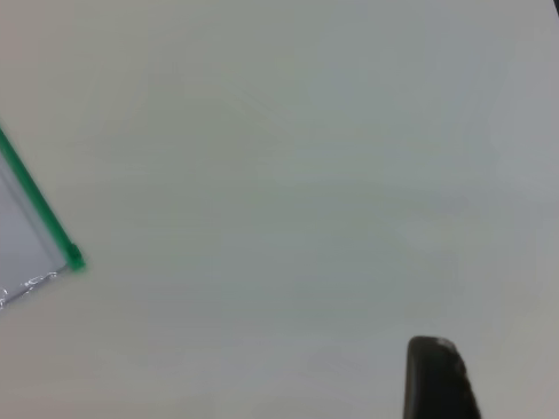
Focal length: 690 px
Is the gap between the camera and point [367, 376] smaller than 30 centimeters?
no
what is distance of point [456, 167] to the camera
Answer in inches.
22.0 inches
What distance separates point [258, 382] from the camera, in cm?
46.9 centimeters
